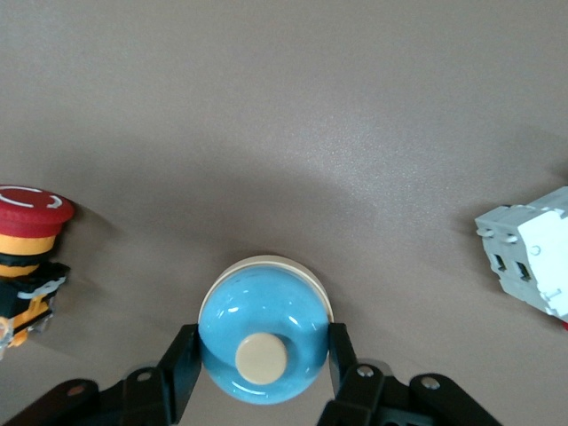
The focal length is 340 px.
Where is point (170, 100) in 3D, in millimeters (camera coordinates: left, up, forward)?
(58, 57, 171)

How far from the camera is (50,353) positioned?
0.609 ft

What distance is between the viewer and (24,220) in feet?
0.485

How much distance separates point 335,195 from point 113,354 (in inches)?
5.76

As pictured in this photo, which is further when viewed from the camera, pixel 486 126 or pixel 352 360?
pixel 486 126

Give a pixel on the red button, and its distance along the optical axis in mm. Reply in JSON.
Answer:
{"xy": [32, 239], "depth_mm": 153}

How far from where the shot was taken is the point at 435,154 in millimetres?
168

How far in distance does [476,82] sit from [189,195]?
5.97 inches

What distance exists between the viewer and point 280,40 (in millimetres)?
166

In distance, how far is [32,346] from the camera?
0.609 feet

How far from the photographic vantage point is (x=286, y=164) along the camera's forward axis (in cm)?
17.1

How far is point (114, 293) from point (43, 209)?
0.180 feet

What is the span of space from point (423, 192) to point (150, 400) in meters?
0.145

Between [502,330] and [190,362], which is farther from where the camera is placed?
[502,330]

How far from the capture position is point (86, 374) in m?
0.186

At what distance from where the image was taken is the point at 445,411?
9.2cm

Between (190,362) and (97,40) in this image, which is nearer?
(190,362)

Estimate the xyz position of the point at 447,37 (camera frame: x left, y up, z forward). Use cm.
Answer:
(-7.8, 8.5, 16.3)

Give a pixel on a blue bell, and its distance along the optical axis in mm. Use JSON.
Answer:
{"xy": [263, 330], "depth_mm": 129}
